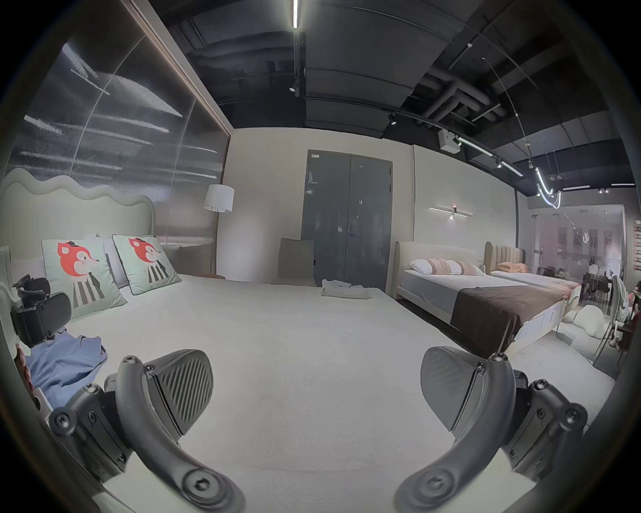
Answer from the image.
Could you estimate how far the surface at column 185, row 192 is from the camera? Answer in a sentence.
Relative to the camera, the surface at column 185, row 192 sits at a depth of 1.8 meters.

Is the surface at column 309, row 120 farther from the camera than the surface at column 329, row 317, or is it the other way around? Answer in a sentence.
In this photo, of the surface at column 309, row 120 and the surface at column 329, row 317, the more distant one is the surface at column 309, row 120.

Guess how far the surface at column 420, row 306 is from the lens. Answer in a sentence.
The distance from the camera to the surface at column 420, row 306 comes out to 2.1 meters.

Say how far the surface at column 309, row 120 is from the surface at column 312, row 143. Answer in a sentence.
The distance from the surface at column 309, row 120 to the surface at column 312, row 143 is 0.4 meters.

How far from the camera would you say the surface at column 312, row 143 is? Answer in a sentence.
From the viewpoint of this photo, the surface at column 312, row 143 is 2.8 meters away.

